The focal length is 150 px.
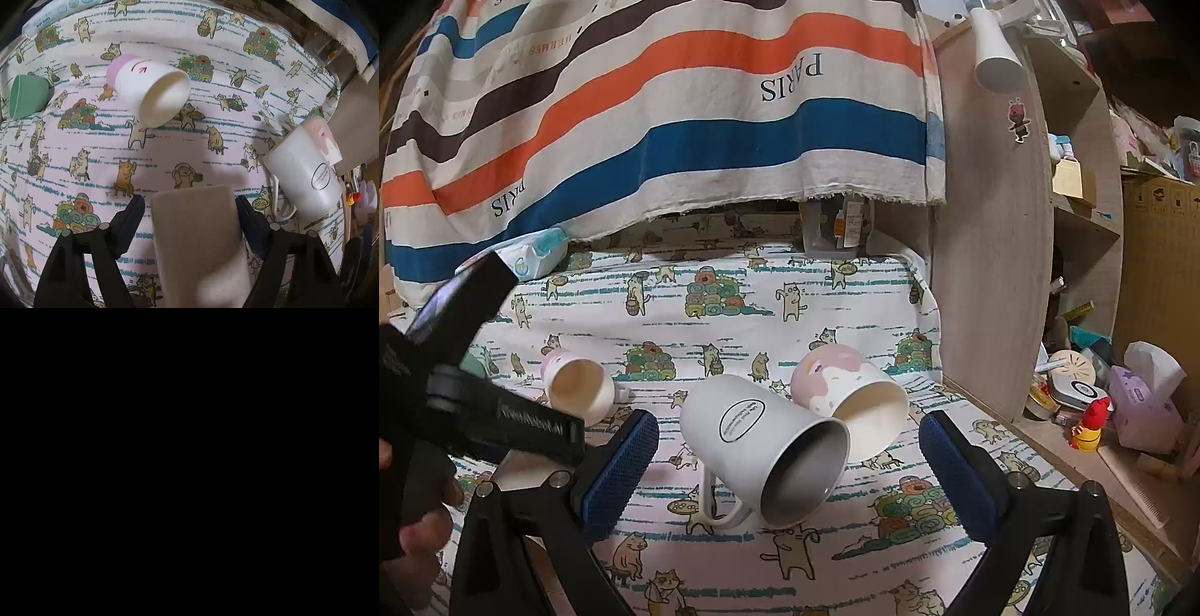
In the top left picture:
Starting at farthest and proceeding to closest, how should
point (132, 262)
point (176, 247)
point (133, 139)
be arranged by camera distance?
1. point (133, 139)
2. point (132, 262)
3. point (176, 247)

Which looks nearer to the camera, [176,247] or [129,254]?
[176,247]

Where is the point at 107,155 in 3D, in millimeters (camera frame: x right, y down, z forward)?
(-100, -4, 160)

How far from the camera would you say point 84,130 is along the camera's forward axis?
0.545ft

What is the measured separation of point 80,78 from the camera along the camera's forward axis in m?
0.20

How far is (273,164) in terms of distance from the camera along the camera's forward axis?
0.16 metres

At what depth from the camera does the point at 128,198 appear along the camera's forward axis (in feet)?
0.47

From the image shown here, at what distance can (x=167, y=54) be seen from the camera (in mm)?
199

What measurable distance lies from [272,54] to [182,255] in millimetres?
316

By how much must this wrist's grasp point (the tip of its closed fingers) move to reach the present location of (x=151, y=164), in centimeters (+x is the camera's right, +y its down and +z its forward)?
(-4.3, -2.7, 3.5)

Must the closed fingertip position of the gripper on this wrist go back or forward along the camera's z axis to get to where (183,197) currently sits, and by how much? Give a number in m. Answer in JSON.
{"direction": "back", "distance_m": 0.039}

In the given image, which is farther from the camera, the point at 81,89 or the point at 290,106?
the point at 290,106

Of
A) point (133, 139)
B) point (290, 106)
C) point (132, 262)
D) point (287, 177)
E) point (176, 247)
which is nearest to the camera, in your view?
point (176, 247)

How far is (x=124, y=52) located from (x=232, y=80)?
0.21 metres

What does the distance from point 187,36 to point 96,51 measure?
15.7 centimetres

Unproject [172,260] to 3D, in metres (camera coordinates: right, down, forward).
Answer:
(-0.010, 0.063, 0.074)

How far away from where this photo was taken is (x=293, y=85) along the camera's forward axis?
0.24m

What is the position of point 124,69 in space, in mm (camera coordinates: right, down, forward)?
(-78, -106, 140)

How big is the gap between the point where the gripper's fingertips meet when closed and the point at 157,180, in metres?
0.05

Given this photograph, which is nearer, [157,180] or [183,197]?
[183,197]

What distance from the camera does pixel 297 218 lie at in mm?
171

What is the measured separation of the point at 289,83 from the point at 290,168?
23.9cm

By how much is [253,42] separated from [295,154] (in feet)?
0.63

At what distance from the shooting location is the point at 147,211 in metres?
0.14

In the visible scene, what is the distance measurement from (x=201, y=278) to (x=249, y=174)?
0.15 meters

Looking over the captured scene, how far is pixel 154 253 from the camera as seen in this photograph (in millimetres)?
123

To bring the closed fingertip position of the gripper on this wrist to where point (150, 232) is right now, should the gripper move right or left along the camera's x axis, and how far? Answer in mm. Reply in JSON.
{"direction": "left", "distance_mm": 39}
